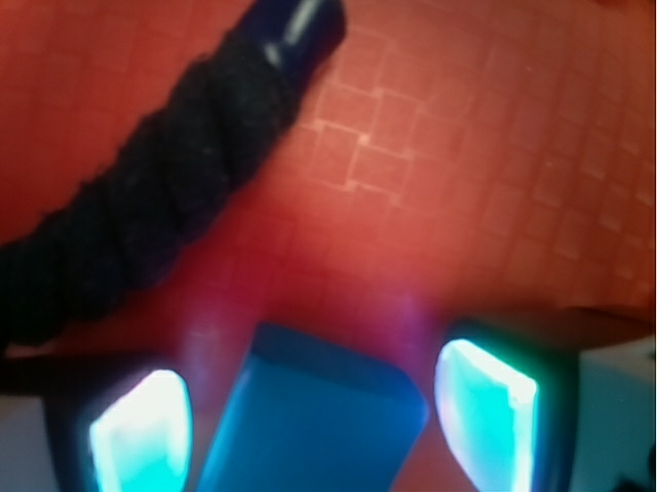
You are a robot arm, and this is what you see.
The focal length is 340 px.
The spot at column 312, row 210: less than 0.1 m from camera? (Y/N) Y
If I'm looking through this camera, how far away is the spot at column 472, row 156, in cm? 7.0 cm
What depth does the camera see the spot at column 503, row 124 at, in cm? 6.9 cm
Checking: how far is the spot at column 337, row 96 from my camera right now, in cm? 6.6 cm
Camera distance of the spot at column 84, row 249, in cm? 6.2 cm
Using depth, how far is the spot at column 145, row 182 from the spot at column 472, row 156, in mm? 66 mm
